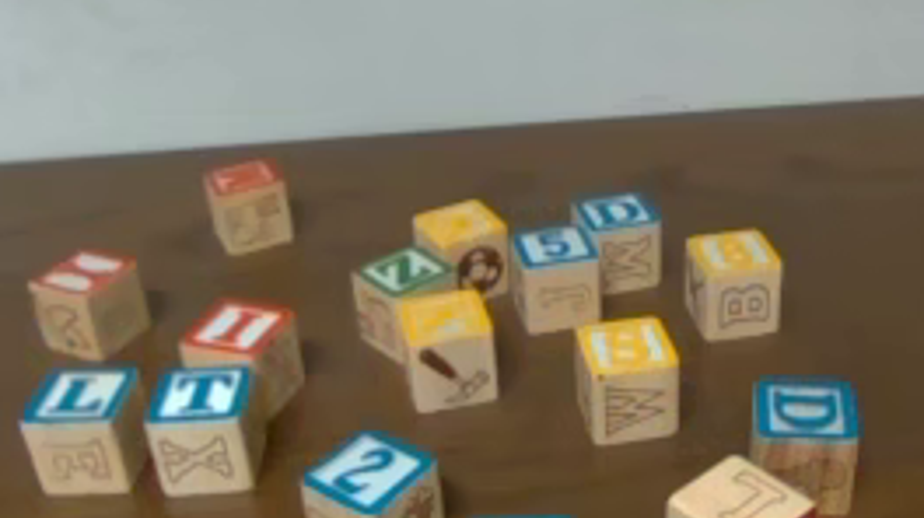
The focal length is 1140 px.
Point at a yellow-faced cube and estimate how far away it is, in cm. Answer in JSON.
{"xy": [628, 351], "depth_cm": 38.1}
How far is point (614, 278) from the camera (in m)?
0.459
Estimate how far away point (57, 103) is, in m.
0.591
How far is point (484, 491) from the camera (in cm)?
36.9
